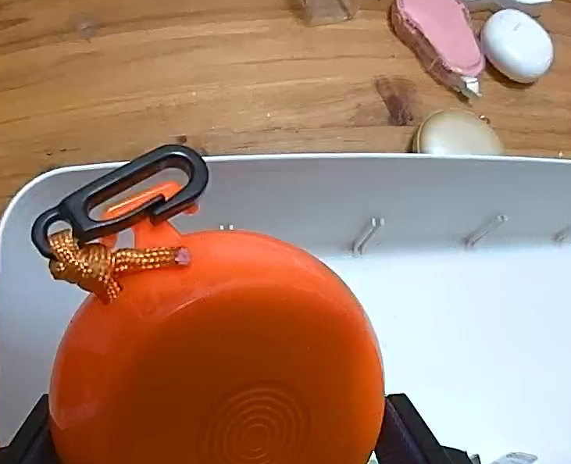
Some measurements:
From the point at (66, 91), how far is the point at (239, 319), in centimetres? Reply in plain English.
Straight-line distance, the point at (66, 91) to the point at (239, 319): 20.3 cm.
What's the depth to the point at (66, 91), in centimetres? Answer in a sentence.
The distance between the lens and the point at (66, 91) is 22.9 cm.
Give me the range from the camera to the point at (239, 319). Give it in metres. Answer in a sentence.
The point at (239, 319) sits 0.084 m from the camera.
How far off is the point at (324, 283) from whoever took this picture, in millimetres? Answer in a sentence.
Measured from the camera, the point at (324, 283) is 92 mm away.
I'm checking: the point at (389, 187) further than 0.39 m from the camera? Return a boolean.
False
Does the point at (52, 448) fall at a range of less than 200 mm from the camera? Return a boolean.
True
